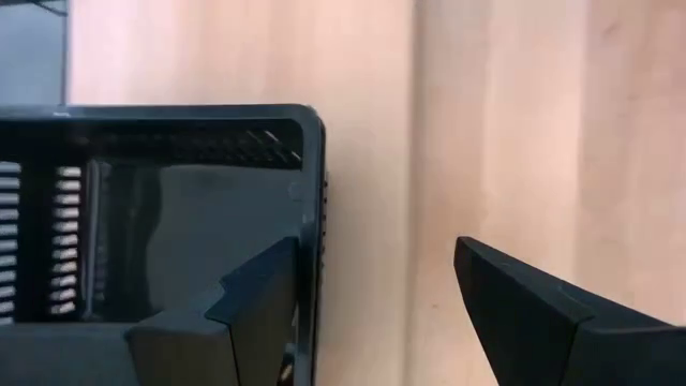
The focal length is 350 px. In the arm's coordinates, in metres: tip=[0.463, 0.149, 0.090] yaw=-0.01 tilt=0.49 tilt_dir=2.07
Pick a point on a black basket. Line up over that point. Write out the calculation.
Black basket: at (153, 193)
Spot straight below the gripper: (396, 246)
Gap right in the image ~ -0.130 m
Gap up in the image ~ 0.027 m
Image right, in the arm's axes = (cos(yaw), sin(yaw)) = (cos(-0.01), sin(-0.01)) = (1.000, -0.010)
Image up, in the arm's axes = (-sin(yaw), cos(yaw)) = (0.010, 1.000)
Move = gap right * image right + gap up * image up = -0.130 * (1.000, -0.010) + 0.027 * (0.010, 1.000) = (-0.130, 0.028) m
New position = tip + move = (0.463, 0.149) + (-0.130, 0.028) = (0.333, 0.177) m
Distance to move = sqrt((-0.130)**2 + 0.028**2) = 0.133 m
Lined up to begin with (within 0.02 m)? 0.133 >= 0.02, so no
